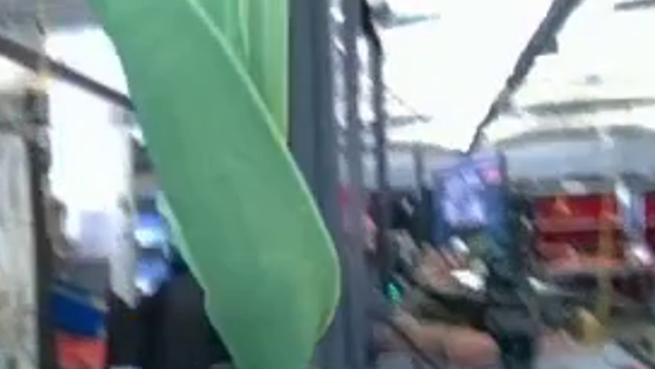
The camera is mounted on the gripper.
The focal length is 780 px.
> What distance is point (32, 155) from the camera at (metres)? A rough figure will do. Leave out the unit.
3.4
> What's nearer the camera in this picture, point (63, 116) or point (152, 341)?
point (152, 341)
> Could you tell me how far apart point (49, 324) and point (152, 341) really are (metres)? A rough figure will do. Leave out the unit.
1.2
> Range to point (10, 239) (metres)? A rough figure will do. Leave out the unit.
3.1
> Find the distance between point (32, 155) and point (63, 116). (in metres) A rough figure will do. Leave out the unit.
1.5
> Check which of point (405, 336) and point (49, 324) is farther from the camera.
point (49, 324)
